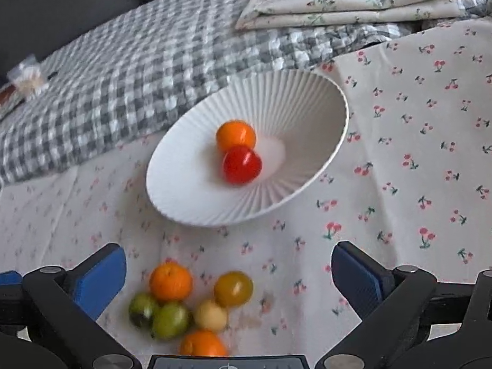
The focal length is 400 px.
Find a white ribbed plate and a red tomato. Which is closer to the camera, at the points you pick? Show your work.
White ribbed plate: at (297, 111), depth ≈ 41.1 cm
Red tomato: at (242, 164), depth ≈ 37.3 cm
Depths: 37.3 < 41.1
Closer to the camera: red tomato
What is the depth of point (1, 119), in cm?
80.7
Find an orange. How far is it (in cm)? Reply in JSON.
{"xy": [171, 281], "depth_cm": 31.2}
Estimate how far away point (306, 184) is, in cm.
29.9
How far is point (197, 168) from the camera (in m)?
0.422
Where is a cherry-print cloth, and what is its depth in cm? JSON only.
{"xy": [467, 164], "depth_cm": 28.3}
